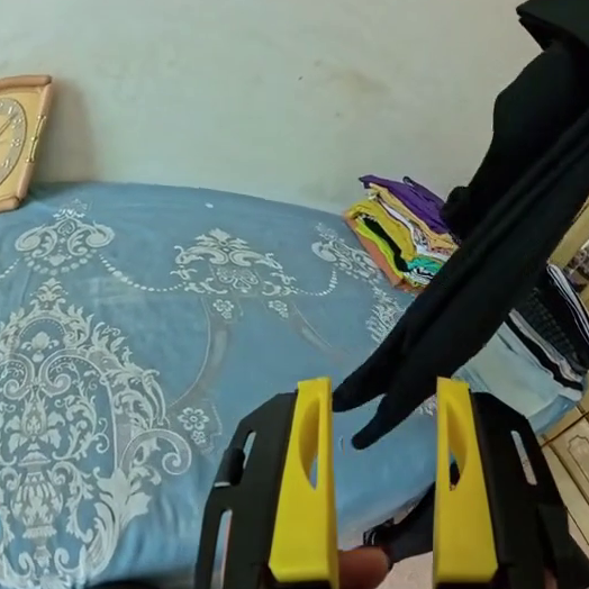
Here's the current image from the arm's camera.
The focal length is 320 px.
Operator: distance from camera to point 450,161? Roughly is fine. Write numbers in words.
Robot: forty-six inches
Operator: Estimate how far from the lens point 154,362 is. Roughly is fine. Write numbers in words.
Robot: seventeen inches
Operator: From where this photo was taken, how far away is point 298,350? Roughly is fine. Write numbers in words.
Robot: twenty-one inches
Operator: Estimate the distance from the camera to point 358,273. Roughly is fine. Write numbers in words.
Robot: thirty-four inches
Operator: From where this photo was taken, how far away is point 429,250? Roughly is fine. Write numbers in words.
Robot: thirty-one inches
Operator: How far from point 343,327 is point 298,350? Roughly is fine. Write numbers in words.
Robot: five inches
Operator: What is the depth value of point 343,327? Roughly is fine. Write numbers in words.
Robot: twenty-five inches
Operator: How far does point 262,159 lie from the point of view of this shot? Roughly is fine. Write numbers in words.
Robot: thirty-nine inches
